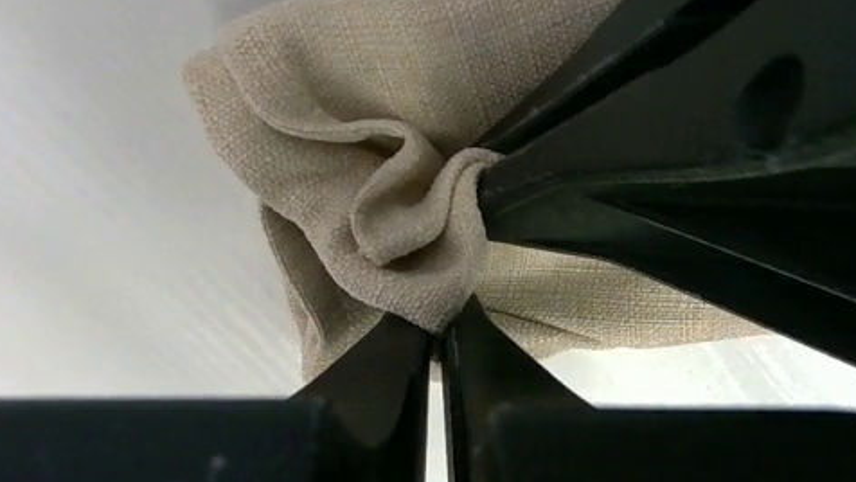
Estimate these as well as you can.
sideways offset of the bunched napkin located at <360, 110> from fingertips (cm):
1.2 to the left
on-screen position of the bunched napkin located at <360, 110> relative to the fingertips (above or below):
above
